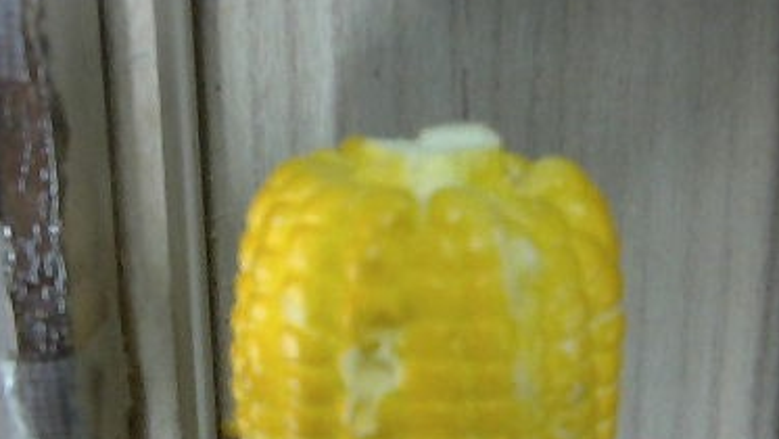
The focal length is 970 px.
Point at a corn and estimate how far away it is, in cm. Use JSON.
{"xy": [427, 329], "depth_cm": 10.8}
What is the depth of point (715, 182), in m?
0.206
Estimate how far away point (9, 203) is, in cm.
13.6
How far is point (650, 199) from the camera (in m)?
0.207
